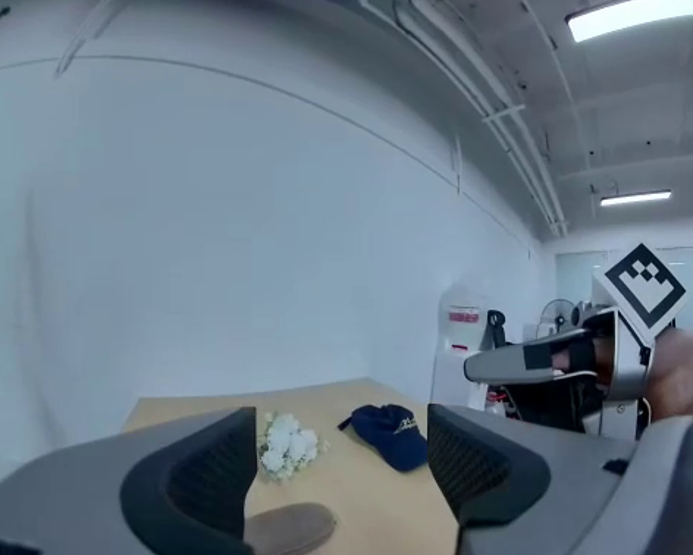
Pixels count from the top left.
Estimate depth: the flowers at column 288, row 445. 404 mm
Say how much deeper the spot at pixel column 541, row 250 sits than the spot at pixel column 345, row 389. 3097 mm
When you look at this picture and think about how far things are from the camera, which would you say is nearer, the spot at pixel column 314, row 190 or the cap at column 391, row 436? The cap at column 391, row 436
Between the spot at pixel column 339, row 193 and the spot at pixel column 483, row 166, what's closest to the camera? The spot at pixel column 339, row 193
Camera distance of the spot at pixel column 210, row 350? 757 mm
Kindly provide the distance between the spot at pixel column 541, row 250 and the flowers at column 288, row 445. 5810 mm
